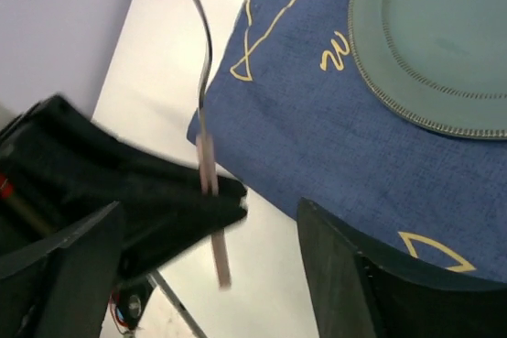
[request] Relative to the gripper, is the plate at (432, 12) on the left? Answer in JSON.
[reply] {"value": false}
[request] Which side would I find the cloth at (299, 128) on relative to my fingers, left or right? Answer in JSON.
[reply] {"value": "right"}
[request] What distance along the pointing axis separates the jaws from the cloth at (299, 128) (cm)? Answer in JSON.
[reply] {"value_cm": 16.0}
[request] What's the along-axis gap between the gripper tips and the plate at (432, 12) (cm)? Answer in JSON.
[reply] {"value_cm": 17.0}
